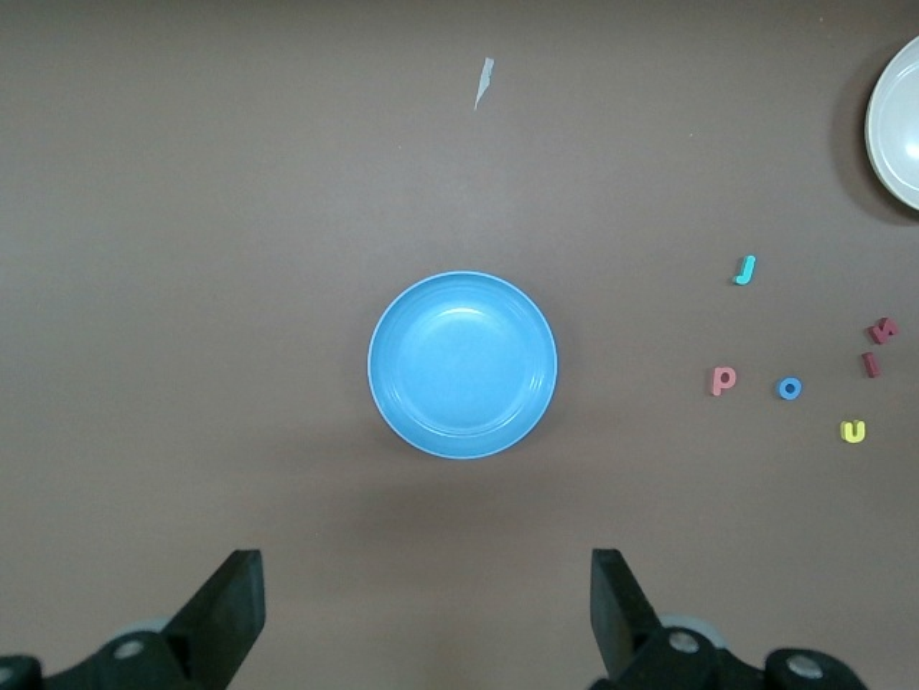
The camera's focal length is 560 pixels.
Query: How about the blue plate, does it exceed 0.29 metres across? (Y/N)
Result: N.
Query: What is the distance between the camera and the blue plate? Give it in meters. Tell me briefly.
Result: From the lens, the blue plate is about 0.599 metres away.
